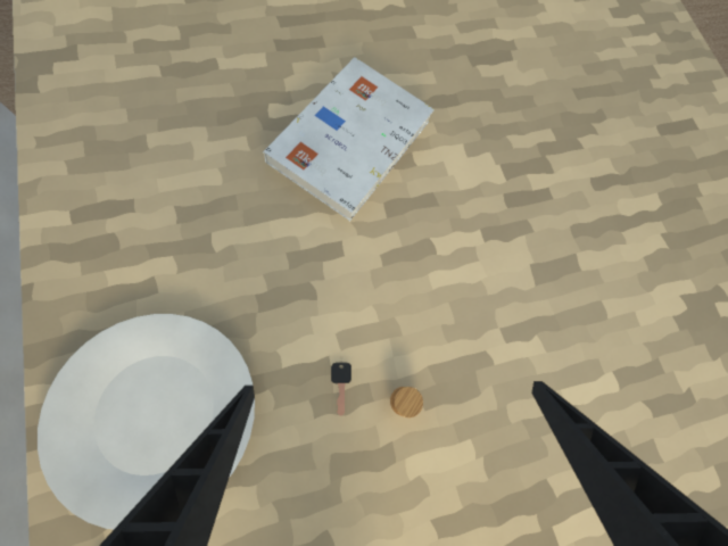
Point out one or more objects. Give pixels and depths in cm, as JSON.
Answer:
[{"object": "plate", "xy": [134, 411], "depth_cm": 37.5}, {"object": "cylinder", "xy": [406, 402], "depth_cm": 39.0}, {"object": "key", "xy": [341, 379], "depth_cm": 40.8}, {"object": "book", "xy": [348, 138], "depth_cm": 47.2}]

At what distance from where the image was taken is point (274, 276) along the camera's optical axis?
435 mm

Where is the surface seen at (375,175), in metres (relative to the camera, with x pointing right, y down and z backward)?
(0.015, -0.119, -0.461)

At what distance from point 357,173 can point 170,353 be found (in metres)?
0.289

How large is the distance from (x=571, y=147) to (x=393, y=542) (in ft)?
1.791

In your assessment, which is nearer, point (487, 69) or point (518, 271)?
point (518, 271)

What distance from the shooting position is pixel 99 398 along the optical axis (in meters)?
0.374

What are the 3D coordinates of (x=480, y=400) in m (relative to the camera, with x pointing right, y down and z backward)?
(0.130, 0.143, -0.423)

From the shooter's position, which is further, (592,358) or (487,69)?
(487,69)

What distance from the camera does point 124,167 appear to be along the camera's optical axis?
1.478ft

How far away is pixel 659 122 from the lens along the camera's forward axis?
0.575 meters

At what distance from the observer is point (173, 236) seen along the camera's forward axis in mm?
434

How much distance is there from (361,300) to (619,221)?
1.224 feet

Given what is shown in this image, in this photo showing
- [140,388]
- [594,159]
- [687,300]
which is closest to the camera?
[140,388]

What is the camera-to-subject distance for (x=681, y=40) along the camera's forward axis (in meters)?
0.634

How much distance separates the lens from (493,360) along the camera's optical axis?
438mm

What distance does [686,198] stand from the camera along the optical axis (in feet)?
1.770

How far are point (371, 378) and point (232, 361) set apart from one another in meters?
0.148
